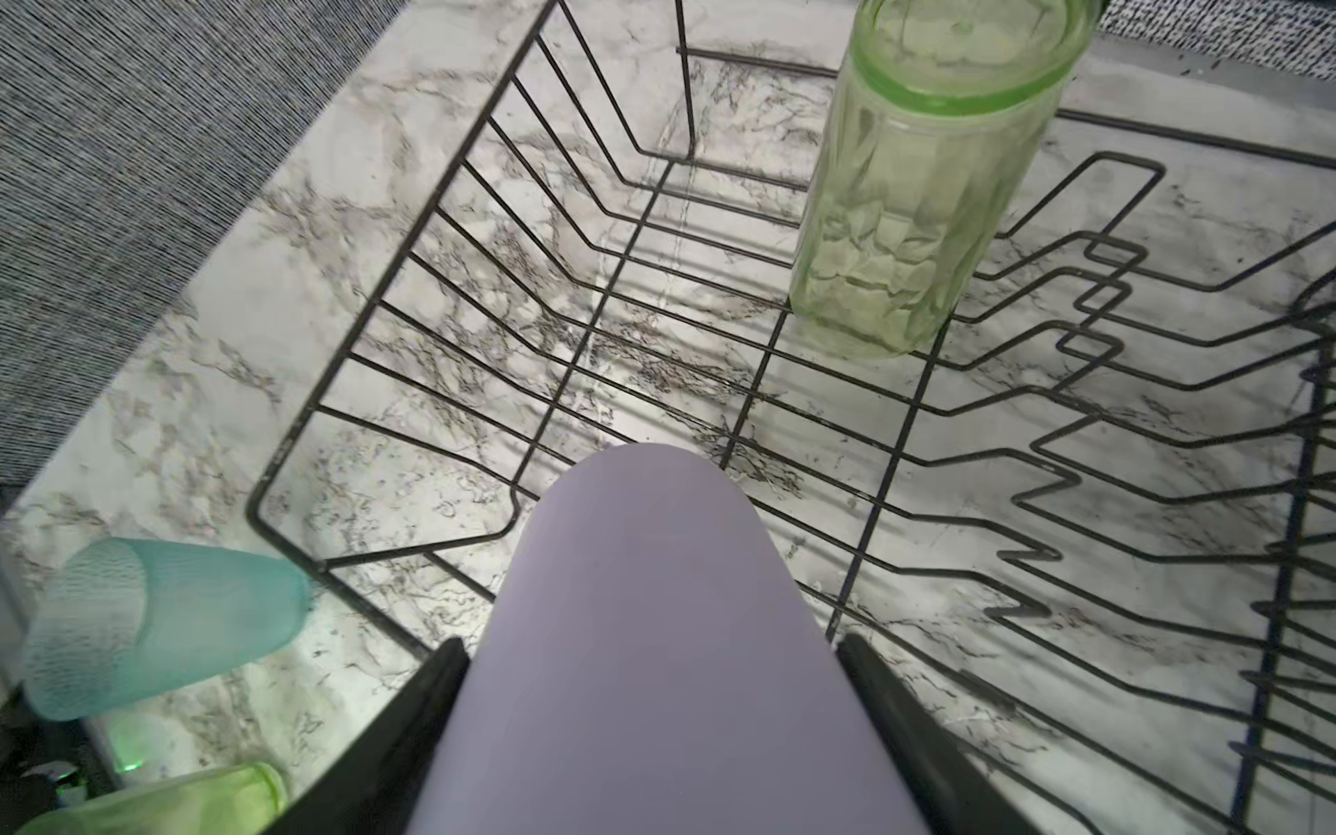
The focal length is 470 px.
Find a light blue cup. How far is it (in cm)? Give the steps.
Position in the image: (155, 616)
Edges: (135, 540), (182, 685)
Size in pixels = sqrt((182 - 135)**2 + (685 - 540)**2) = 152 px
True size ~ 7.6 cm
Depth = focal length * true size / size in pixels = 470 * 7.6 / 152 = 23.5 cm
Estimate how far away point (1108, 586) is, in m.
0.219
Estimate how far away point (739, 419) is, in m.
0.281
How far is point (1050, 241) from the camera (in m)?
0.268
